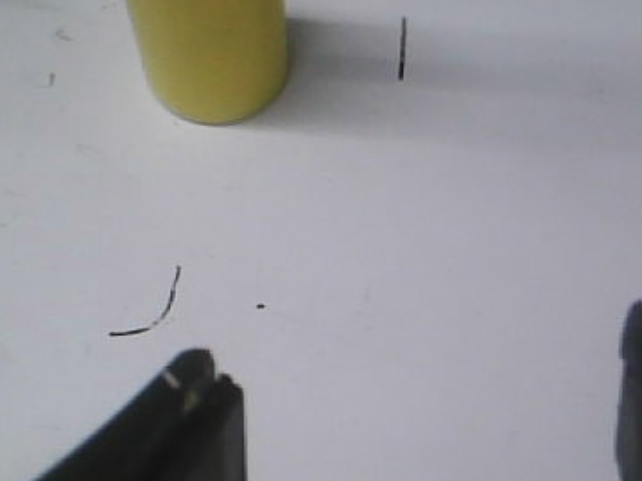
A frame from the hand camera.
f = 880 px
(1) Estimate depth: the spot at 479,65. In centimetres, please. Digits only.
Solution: 40.9
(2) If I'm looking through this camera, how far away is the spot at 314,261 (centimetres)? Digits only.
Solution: 36.2
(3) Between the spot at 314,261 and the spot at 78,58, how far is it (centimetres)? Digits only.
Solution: 14.7
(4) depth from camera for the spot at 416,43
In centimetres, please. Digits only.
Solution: 41.4
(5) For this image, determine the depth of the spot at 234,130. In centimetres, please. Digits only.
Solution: 39.0
